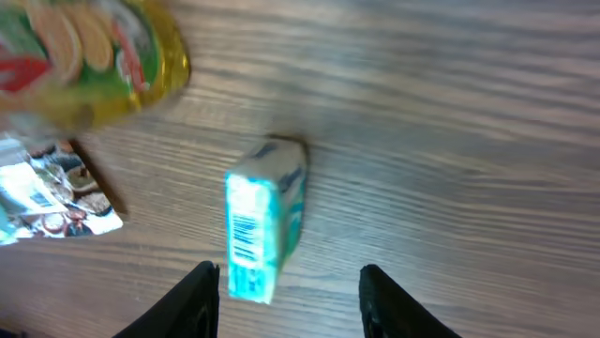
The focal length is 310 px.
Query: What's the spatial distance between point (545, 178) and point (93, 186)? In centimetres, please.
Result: About 27.2 cm.
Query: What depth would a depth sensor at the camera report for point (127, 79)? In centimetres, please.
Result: About 13.0 cm.
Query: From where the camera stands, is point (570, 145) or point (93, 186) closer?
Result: Point (570, 145).
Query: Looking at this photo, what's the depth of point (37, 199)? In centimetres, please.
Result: About 20.3 cm.
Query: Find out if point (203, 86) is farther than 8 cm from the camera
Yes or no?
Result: Yes.
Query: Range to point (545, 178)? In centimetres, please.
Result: About 14.7 cm.
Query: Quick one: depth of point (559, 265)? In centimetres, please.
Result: About 16.2 cm.
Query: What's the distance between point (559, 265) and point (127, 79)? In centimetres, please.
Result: About 23.4 cm.
